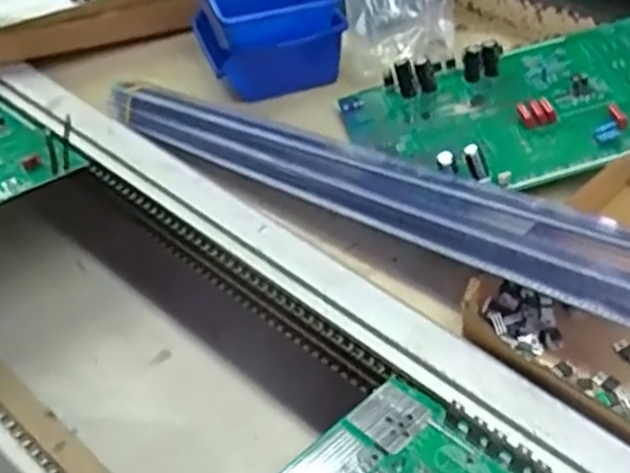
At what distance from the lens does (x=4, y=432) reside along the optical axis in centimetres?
43.5

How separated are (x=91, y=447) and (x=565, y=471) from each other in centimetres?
36.5

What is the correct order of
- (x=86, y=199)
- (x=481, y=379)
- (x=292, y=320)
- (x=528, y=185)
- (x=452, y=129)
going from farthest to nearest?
(x=86, y=199)
(x=452, y=129)
(x=528, y=185)
(x=292, y=320)
(x=481, y=379)

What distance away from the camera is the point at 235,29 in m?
0.686

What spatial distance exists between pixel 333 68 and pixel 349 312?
339mm

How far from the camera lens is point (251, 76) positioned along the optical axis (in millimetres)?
729

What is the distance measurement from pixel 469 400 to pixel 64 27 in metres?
0.607

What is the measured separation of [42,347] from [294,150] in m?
0.279

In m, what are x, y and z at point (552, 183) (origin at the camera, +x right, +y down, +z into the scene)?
(0.194, -0.044, 0.577)

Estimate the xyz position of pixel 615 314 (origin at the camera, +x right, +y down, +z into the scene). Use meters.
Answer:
(0.188, 0.048, 0.432)

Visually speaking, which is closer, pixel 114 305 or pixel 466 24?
pixel 114 305

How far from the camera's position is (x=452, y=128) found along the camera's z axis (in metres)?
0.654

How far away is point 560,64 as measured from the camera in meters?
0.687

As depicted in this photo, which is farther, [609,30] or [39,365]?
[609,30]

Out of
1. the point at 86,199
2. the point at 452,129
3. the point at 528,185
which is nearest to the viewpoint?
the point at 528,185

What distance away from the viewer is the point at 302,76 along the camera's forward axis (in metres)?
0.746

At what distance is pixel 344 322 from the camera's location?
0.490m

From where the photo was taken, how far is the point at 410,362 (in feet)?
1.505

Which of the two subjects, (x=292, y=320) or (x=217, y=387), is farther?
(x=217, y=387)

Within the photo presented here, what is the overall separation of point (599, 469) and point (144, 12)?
2.237 ft

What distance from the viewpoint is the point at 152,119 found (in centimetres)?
68.8

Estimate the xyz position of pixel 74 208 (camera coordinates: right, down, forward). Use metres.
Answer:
(-0.255, -0.028, 0.816)

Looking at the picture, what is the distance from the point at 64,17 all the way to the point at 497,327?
57.8 cm
